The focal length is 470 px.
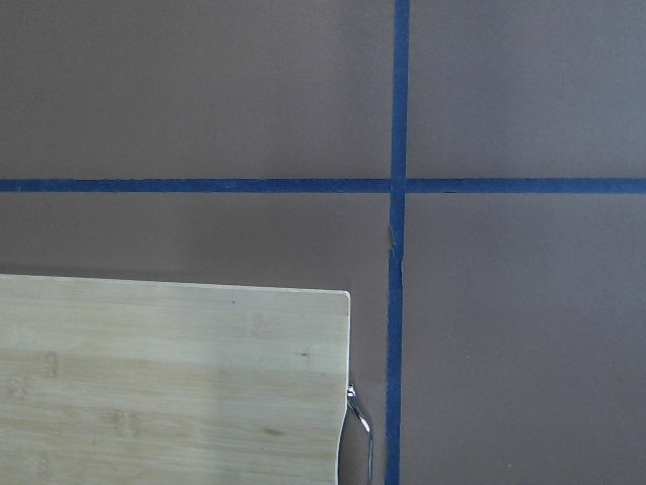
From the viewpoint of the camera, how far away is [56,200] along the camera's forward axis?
1.178ft

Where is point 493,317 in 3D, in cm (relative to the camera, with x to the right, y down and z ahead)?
(11.7, 5.3, 32.3)

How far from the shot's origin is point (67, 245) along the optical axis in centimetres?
35.8

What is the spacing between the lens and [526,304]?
1.051ft

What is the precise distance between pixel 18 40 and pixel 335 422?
37.6cm

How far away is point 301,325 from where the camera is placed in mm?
324

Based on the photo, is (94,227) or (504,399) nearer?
(504,399)

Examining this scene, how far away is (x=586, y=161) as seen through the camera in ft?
1.03

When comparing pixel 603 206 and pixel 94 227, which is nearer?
pixel 603 206

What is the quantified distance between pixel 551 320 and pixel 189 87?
0.31m

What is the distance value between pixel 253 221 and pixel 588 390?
260 mm

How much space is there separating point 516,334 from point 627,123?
6.30 inches

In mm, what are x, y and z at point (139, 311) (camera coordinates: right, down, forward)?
(-133, 51, 337)

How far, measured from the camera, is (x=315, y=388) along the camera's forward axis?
322 millimetres

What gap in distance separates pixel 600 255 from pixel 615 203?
36 millimetres

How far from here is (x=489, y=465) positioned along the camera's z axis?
324 millimetres

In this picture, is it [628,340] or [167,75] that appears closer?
[628,340]

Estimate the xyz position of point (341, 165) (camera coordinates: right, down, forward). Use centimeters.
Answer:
(1.2, -5.4, 33.4)

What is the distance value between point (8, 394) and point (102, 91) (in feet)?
0.78

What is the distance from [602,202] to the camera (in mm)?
314

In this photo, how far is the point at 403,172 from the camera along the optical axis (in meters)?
0.33
